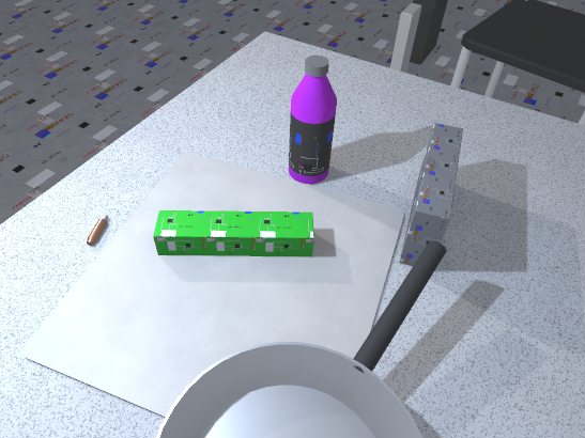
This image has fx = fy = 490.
| deeper object, point column 374, row 409 vs the bottle located at column 311, row 123 | bottle located at column 311, row 123 |
| the box located at column 234, row 233 depth estimate (inches) | 23.5 |
| the box located at column 234, row 233 ↔ the bottle located at column 311, row 123 distance (inches) | 7.0 |
| range to the plug located at column 97, row 231 (inches) | 24.8 |
| point column 18, row 208 depth from viewpoint (inches) | 60.9 |
| range point column 282, row 361 to the plug located at column 97, row 231 (inches) | 12.2 |
